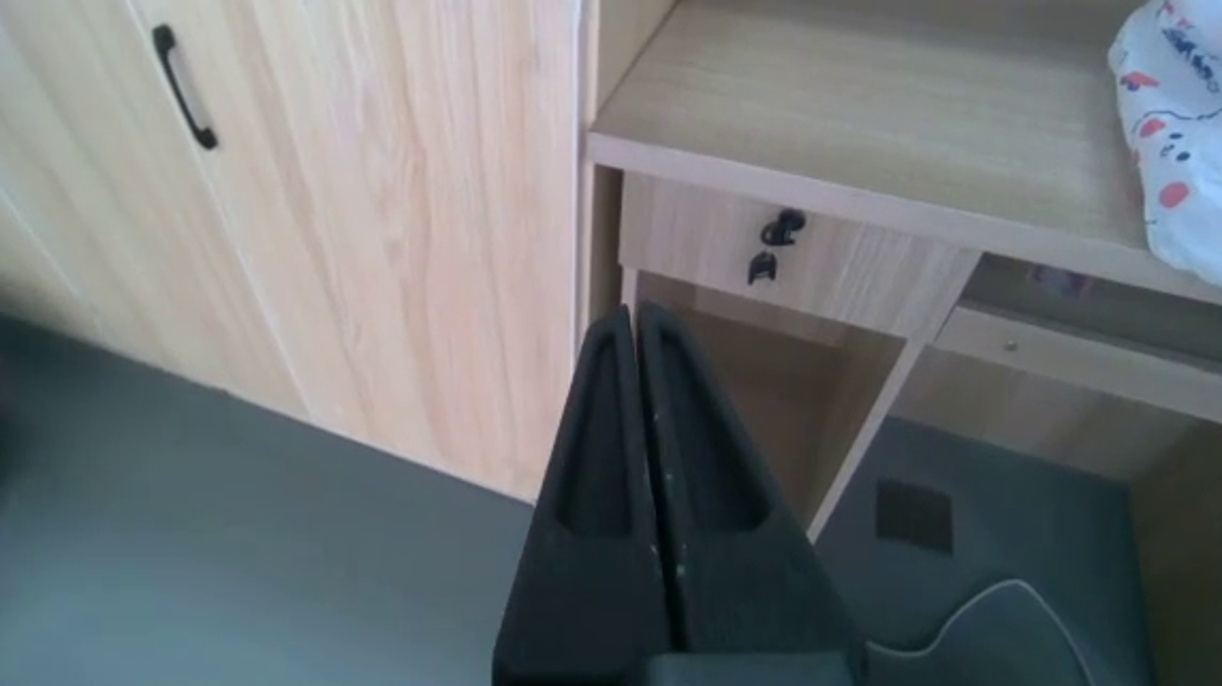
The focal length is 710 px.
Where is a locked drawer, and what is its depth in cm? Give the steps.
Pixel: (851, 272)
Opposite edges: (623, 218), (951, 296)
Apparent size = sqrt((951 - 623)^2 + (296 - 218)^2) = 337 px
Physical size ≈ 25.5 cm
Distance from the camera = focal length * physical size / apparent size = 710 * 25.5 / 337 = 53.7 cm
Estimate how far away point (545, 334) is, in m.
0.686
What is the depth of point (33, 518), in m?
0.952
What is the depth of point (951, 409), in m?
1.077
